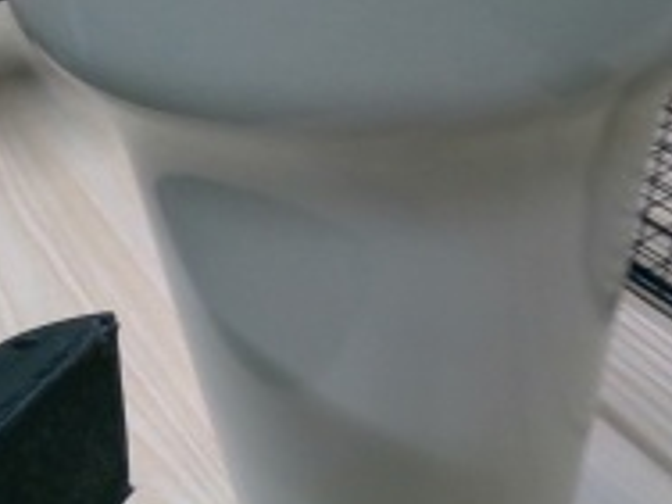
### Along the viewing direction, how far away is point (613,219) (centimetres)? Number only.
10.9

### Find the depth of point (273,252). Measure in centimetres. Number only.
10.1

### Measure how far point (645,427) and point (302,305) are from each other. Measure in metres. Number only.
0.154

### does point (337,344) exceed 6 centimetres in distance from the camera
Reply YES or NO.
YES

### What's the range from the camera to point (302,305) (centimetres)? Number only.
10.5

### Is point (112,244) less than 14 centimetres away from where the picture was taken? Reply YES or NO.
NO

